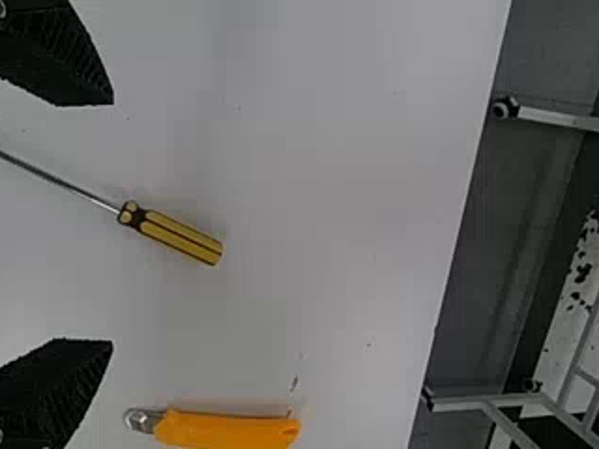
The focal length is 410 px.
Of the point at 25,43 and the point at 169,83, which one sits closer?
the point at 25,43

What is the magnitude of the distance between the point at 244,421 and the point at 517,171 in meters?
1.256

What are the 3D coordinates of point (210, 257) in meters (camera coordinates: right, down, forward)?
(-0.066, 0.024, 0.295)

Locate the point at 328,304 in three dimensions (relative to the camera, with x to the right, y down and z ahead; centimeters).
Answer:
(2.5, 7.0, 36.0)

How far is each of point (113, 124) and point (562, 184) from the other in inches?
58.79

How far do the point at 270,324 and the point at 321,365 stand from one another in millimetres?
69

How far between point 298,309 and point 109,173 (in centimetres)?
18.9

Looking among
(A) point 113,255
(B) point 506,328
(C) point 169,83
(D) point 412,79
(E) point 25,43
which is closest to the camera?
(E) point 25,43

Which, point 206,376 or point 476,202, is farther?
point 476,202

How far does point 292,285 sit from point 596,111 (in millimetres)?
1410

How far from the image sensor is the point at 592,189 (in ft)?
4.705

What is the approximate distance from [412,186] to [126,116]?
0.758 feet

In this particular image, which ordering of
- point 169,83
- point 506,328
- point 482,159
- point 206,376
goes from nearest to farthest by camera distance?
point 169,83, point 206,376, point 482,159, point 506,328

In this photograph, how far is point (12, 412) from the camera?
10.3cm

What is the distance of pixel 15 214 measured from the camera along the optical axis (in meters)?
0.263

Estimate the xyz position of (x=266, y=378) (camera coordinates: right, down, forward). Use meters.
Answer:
(-0.030, 0.139, 0.365)

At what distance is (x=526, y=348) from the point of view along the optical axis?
5.166 ft

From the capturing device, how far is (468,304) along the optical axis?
142.3 cm

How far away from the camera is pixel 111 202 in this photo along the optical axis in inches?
11.05

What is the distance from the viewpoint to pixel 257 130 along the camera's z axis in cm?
29.7

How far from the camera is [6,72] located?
125 millimetres

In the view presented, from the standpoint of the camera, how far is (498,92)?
3.971 ft

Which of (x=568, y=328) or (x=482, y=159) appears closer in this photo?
(x=482, y=159)
